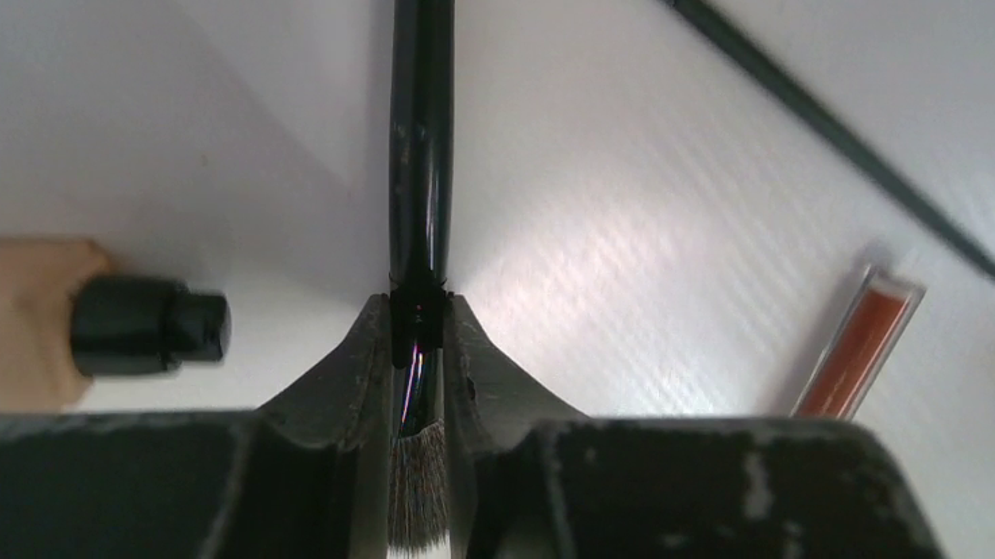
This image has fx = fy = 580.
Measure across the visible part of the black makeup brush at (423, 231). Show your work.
Actual size ≈ 1.3 cm
Edges: (390, 231), (448, 232)
Size in the image = sqrt((448 - 390)^2 + (232 - 231)^2) = 58 px
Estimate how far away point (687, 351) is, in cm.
15.8
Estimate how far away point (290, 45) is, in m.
0.122
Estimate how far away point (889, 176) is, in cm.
14.0
